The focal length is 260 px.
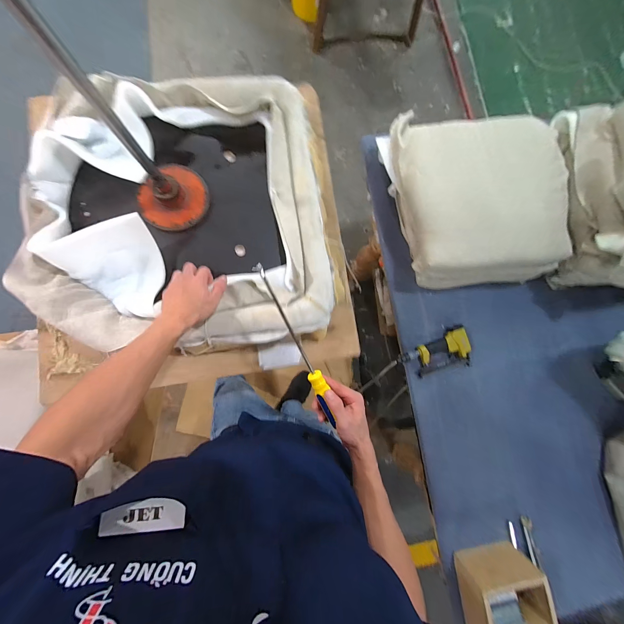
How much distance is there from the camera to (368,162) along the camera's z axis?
3.244ft

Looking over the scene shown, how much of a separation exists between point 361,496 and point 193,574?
311 millimetres

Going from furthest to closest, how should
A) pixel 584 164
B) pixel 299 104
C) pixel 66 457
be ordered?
pixel 584 164 → pixel 299 104 → pixel 66 457

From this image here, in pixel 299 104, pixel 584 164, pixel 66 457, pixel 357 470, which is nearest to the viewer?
pixel 66 457

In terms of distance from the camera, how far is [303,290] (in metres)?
0.553

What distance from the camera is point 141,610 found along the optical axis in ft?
0.490

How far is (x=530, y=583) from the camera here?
2.390ft

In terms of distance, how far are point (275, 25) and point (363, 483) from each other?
264.3 cm

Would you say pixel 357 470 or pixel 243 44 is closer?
pixel 357 470

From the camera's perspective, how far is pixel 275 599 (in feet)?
0.553

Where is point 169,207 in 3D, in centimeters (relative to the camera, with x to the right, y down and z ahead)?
(-29.3, -21.7, 54.3)

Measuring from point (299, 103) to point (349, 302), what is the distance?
1.549 ft

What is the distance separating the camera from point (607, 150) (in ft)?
2.555

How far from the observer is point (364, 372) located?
5.344ft

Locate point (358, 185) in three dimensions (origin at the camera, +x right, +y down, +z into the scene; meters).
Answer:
(0.340, -0.926, 1.933)

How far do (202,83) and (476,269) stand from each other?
0.863 meters

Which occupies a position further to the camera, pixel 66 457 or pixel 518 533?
pixel 518 533

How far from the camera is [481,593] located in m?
0.715

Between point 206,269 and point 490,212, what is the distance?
2.532 ft

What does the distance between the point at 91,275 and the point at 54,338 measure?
189 millimetres

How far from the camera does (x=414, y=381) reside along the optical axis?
0.882 metres

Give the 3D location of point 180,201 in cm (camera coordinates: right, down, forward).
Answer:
(-26.5, -22.4, 53.2)

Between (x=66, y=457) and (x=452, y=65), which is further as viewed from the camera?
(x=452, y=65)
